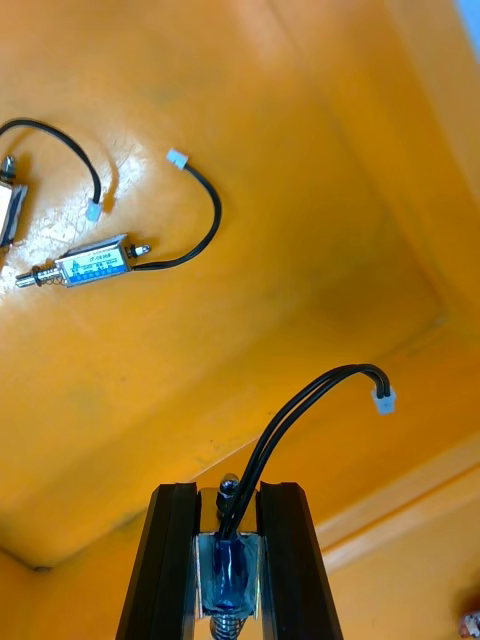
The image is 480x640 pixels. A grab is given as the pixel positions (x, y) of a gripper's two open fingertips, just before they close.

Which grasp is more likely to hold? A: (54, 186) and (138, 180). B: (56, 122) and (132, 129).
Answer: A

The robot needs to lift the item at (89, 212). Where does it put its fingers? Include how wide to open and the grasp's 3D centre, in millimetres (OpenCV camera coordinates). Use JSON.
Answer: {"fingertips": [[62, 180], [133, 184]], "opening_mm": 30, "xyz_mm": [-56, -54, 165]}

